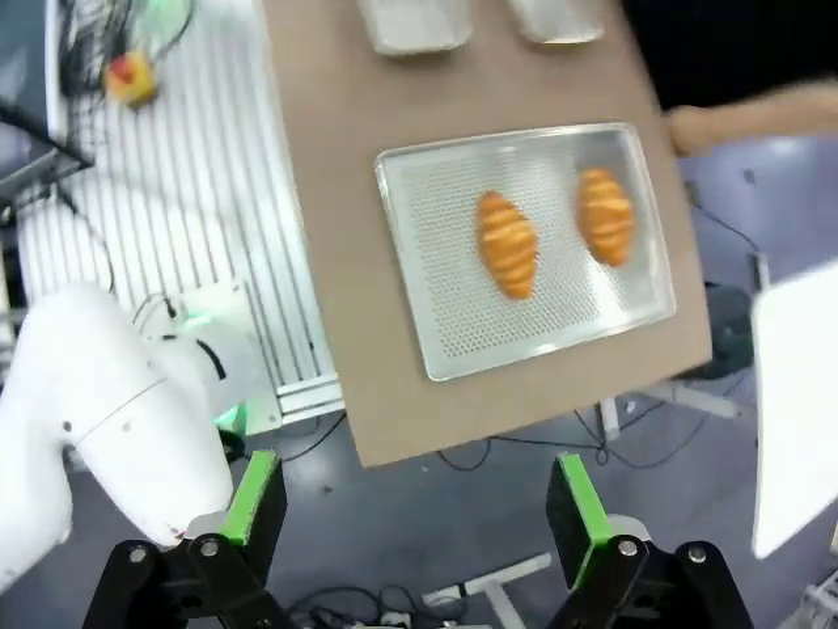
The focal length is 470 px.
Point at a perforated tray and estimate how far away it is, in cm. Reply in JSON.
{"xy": [473, 328], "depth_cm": 62.2}
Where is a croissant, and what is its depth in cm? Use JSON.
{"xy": [507, 241], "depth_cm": 57.9}
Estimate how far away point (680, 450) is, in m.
1.723
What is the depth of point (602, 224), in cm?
61.2
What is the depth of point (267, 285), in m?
0.709
